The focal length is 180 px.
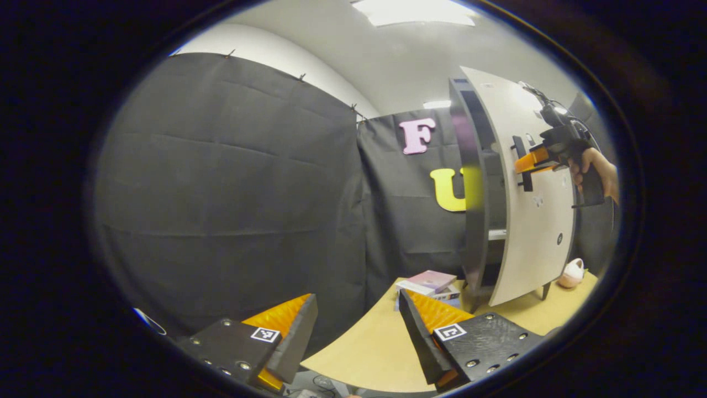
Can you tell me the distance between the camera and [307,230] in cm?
87.5

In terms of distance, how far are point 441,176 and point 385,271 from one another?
0.82m

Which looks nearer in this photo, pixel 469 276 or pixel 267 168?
pixel 469 276

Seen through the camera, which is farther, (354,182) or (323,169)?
(354,182)

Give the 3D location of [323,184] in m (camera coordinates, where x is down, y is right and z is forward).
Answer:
(-0.103, -0.173, 1.014)

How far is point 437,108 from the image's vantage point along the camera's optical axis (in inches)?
45.95

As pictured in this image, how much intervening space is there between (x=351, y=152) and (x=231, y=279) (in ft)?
3.96

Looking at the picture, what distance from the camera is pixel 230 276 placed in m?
0.51

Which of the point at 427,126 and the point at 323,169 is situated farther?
the point at 427,126

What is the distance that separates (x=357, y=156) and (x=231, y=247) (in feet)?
3.70

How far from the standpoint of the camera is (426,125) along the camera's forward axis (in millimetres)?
1195

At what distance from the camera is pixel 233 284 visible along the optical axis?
51.5cm

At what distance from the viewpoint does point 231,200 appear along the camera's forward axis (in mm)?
579

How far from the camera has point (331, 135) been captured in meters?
1.13

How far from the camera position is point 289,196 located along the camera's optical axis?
2.676 ft

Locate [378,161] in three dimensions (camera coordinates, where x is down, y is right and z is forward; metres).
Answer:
(-0.334, 0.190, 1.299)

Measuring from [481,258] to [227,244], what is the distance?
2.895 feet
